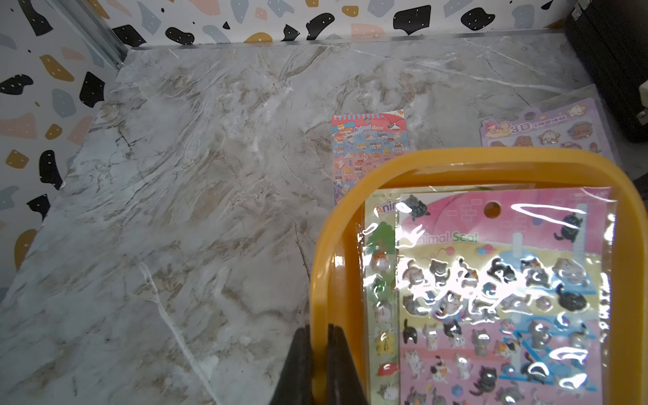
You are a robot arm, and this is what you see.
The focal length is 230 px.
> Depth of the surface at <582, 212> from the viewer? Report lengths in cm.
10.6
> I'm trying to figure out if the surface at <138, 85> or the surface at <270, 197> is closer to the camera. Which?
surface at <270, 197>
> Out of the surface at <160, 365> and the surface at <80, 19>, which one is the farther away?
surface at <80, 19>
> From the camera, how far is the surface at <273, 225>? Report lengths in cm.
25.3
